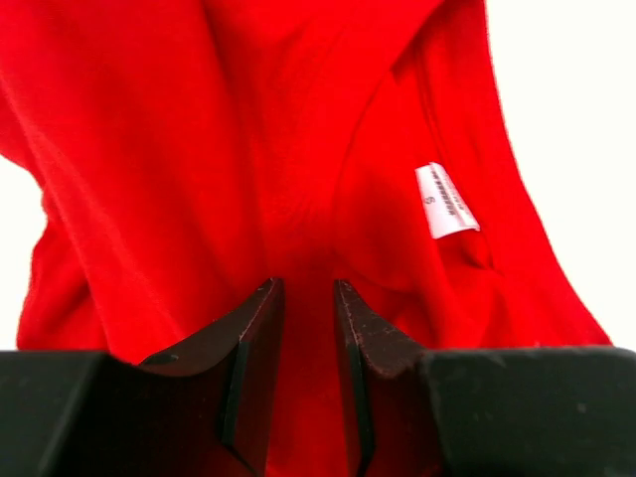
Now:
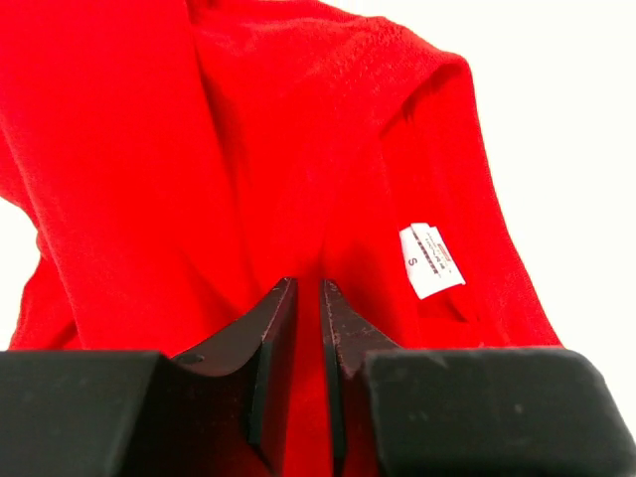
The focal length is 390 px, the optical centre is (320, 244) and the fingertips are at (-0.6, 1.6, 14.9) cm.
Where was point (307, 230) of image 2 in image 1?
[318, 178]
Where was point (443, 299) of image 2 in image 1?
[458, 242]
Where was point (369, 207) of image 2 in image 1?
[382, 151]
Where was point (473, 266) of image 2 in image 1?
[487, 212]
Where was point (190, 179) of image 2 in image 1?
[197, 128]
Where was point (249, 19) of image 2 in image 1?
out of view
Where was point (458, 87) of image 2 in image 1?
[470, 15]
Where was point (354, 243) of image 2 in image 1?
[369, 186]
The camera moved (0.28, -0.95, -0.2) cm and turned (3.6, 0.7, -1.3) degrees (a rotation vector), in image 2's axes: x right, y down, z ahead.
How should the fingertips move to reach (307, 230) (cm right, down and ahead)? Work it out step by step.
Same point in image 1: (318, 178)
Lens distortion: small
Corrected for the turn = (318, 178) rotated by (-3.6, -0.7, 1.3) degrees = (314, 203)
Disparity in y = 203 − 230 = -27 px
Pixels from centre = 203 − 244 = -41 px
Depth = (focal length × move down − pixels from centre × move ahead) / disparity = (390 × (-0.95) − (-41) × (-0.2)) / (-27) = (-370.5 − 8.2) / (-27) = -378.7 / (-27) = 14.0 cm
Right of the camera = (x − centre x) × depth / focal length = (307 − 320) × 14.0 / 390 = -0.5 cm
Down from the camera = (y − centre y) × depth / focal length = (230 − 244) × 14.0 / 390 = -0.5 cm
Offset = (right, down, depth) − fingertips = (-0.5, -0.5, 14.0) − (-0.6, 1.6, 14.9) = (0.1, -2.1, -0.9) cm
Between the fingers? no
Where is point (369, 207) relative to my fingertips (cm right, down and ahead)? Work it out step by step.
Same point in image 1: (382, 151)
Lens distortion: small
Corrected for the turn = (382, 151) rotated by (-3.6, -0.7, 1.3) degrees = (378, 178)
Disparity in y = 178 − 207 = -29 px
Pixels from centre = 178 − 244 = -66 px
Depth = (focal length × move down − pixels from centre × move ahead) / disparity = (390 × (-0.95) − (-66) × (-0.2)) / (-29) = (-370.5 − 13.2) / (-29) = -383.7 / (-29) = 13.2 cm
Right of the camera = (x − centre x) × depth / focal length = (369 − 320) × 13.2 / 390 = 1.7 cm
Down from the camera = (y − centre y) × depth / focal length = (207 − 244) × 13.2 / 390 = -1.3 cm
Offset = (right, down, depth) − fingertips = (1.7, -1.3, 13.2) − (-0.6, 1.6, 14.9) = (2.3, -2.9, -1.7) cm
Between the fingers? no
